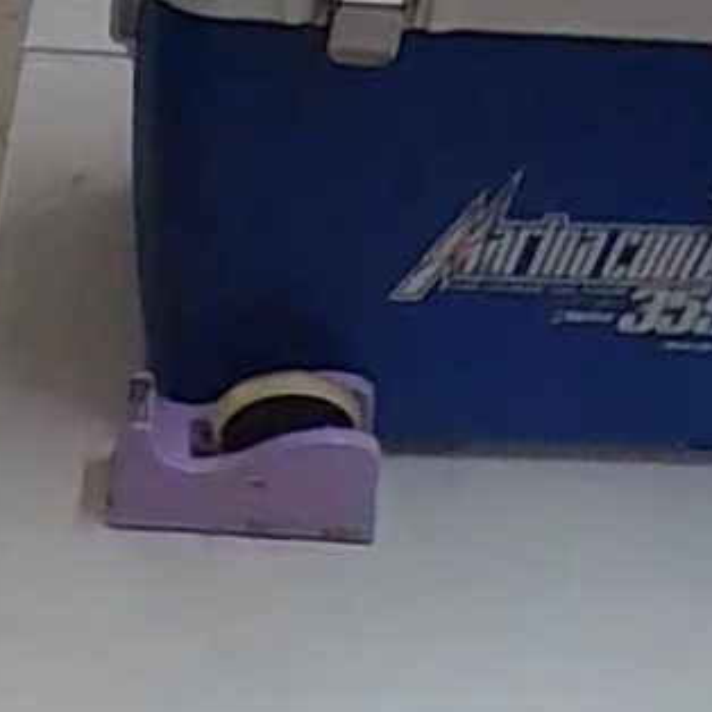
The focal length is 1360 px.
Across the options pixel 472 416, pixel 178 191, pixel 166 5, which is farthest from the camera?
pixel 472 416

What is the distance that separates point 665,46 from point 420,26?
122mm

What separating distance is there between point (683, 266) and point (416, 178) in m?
0.17

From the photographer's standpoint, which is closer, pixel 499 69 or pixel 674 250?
pixel 499 69

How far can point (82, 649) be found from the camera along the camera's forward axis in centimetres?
75.3

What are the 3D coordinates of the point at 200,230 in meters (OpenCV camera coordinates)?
(-0.089, -0.072, 0.771)

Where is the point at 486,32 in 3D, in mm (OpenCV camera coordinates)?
(62, -154, 650)

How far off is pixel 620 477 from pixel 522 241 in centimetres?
20.4

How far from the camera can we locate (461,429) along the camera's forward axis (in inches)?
33.71

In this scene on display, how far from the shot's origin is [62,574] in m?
0.79

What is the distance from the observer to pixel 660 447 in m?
0.88

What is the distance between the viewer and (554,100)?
2.237 ft

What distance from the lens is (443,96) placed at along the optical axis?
2.204 ft

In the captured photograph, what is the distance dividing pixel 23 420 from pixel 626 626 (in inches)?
15.10

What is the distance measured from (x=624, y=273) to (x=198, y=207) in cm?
24.1

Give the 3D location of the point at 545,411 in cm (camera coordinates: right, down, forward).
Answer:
(11.5, 3.3, 84.8)

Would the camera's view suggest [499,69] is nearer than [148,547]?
Yes

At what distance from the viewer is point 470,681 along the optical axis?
768 mm

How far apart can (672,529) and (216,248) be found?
0.33 metres

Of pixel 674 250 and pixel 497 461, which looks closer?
pixel 674 250

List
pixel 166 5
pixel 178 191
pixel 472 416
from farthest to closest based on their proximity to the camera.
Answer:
1. pixel 472 416
2. pixel 178 191
3. pixel 166 5

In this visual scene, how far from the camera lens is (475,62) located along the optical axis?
659 millimetres

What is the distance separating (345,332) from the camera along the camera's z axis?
80.5cm
